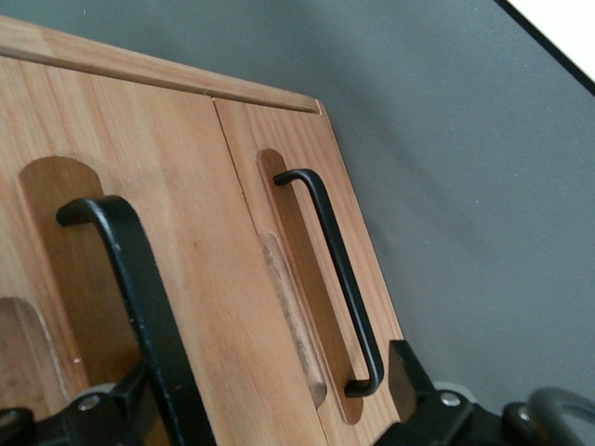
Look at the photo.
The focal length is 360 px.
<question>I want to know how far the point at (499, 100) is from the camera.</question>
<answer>29.1 cm.</answer>
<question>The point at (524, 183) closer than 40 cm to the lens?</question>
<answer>Yes.</answer>
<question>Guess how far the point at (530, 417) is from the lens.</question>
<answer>8.7 cm.</answer>
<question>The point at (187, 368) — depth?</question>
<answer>11.6 cm.</answer>
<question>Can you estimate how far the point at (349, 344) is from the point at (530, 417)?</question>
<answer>18.7 cm.</answer>
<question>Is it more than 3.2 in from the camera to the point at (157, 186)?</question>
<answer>Yes.</answer>
